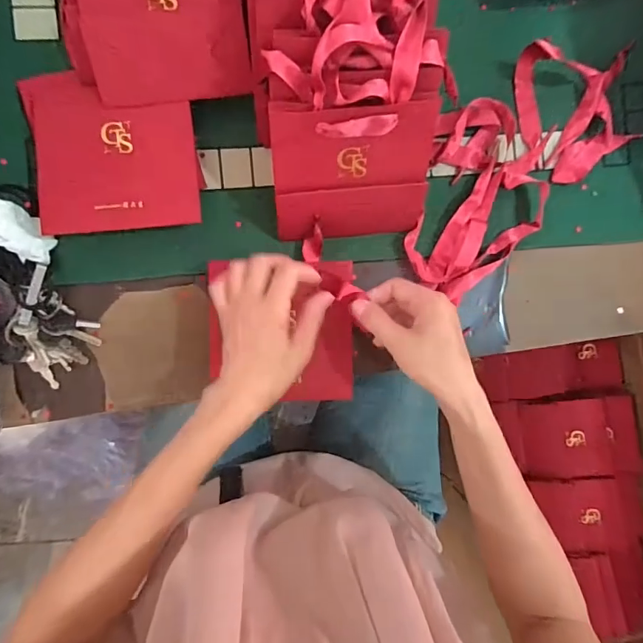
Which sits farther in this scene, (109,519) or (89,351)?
(89,351)

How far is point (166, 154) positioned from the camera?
16.51 inches

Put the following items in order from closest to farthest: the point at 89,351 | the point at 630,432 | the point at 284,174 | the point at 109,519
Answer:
the point at 109,519 → the point at 284,174 → the point at 89,351 → the point at 630,432

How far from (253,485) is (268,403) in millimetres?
151

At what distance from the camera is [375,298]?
1.339 ft

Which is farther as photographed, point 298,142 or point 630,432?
point 630,432

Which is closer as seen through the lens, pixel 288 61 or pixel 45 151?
pixel 288 61

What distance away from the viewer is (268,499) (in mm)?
409

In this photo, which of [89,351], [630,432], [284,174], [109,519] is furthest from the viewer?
[630,432]

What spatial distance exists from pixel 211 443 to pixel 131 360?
0.150m

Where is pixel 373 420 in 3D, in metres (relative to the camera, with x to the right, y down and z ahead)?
(0.065, 0.124, 0.562)

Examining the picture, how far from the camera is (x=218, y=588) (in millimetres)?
279

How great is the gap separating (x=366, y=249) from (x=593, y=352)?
0.584 m

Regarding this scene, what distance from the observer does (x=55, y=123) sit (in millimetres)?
409

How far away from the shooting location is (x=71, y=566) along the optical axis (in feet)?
1.051

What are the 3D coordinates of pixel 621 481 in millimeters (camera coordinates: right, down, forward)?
(518, 277, 776)

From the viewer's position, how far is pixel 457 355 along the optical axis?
37.1cm

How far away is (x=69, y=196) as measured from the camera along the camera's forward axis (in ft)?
1.323

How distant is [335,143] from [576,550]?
820 millimetres

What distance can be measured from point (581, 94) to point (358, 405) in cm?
42.5

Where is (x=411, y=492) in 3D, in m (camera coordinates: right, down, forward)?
(0.108, 0.206, 0.541)

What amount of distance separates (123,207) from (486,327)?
0.380 metres

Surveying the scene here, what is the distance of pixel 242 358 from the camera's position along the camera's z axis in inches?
14.32
